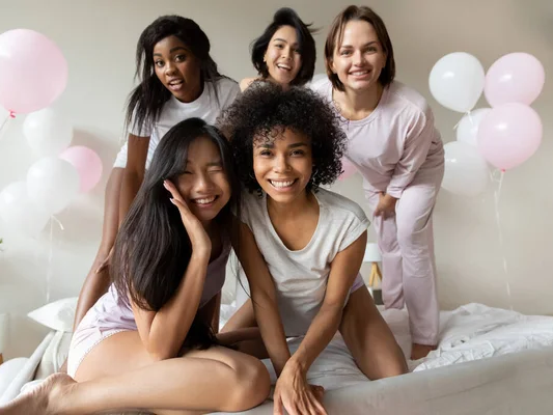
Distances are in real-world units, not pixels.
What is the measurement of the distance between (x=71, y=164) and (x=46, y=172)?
0.13 meters

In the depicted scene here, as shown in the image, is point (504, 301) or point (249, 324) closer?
point (249, 324)

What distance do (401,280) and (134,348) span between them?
1.19 metres

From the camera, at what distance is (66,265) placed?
2289 millimetres

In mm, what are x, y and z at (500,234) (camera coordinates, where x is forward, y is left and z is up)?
(3249, -1546, -190)

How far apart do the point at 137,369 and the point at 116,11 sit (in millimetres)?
2185

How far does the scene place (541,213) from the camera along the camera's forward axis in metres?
3.41

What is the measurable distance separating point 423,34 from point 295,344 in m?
2.66

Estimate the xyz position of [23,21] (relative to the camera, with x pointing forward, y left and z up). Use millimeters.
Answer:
(2310, 1249, 919)

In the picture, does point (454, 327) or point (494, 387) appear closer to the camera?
point (494, 387)

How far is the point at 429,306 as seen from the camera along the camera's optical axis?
147 cm

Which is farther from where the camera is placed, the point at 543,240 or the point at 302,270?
the point at 543,240

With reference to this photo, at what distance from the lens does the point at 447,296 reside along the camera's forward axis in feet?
9.90

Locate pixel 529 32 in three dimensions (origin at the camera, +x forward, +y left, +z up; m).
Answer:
(3.55, -1.91, 1.32)

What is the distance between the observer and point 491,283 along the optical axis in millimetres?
3168

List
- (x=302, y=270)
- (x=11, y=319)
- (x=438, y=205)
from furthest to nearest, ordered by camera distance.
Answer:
(x=438, y=205), (x=11, y=319), (x=302, y=270)

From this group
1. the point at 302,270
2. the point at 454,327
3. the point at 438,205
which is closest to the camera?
the point at 302,270

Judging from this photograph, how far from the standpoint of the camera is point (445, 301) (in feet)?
9.88

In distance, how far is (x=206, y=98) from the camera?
1488mm

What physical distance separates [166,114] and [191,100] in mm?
94

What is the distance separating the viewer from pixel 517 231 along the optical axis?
10.9 feet

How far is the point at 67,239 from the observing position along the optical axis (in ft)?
7.57

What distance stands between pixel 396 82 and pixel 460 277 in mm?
1985
